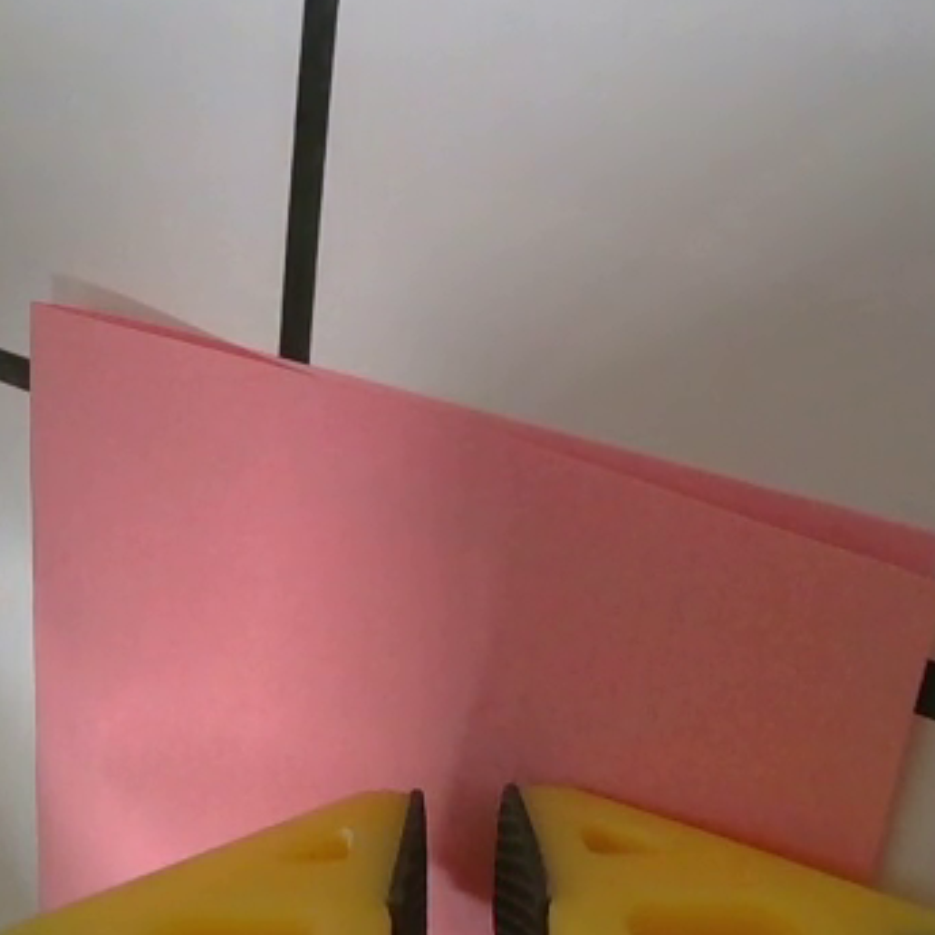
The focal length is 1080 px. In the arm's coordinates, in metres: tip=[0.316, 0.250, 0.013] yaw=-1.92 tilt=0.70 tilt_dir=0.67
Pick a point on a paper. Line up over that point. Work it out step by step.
Paper: at (324, 585)
Where the gripper would land: (486, 832)
Offset right in the image ~ -0.018 m
Offset up in the image ~ 0.020 m
Image right, in the arm's axes = (cos(yaw), sin(yaw)) = (cos(-1.92), sin(-1.92)) = (-0.342, -0.940)
Image up, in the arm's axes = (-sin(yaw), cos(yaw)) = (0.940, -0.342)
Move = offset right * image right + offset up * image up = -0.018 * (-0.342, -0.940) + 0.020 * (0.940, -0.342) = (0.025, 0.010) m
New position = tip + move = (0.316, 0.250) + (0.025, 0.010) = (0.341, 0.260) m
Length of the move = sqrt(0.025**2 + 0.010**2) = 0.027 m
Already lined up (within 0.02 m)? 0.027 >= 0.02, so no
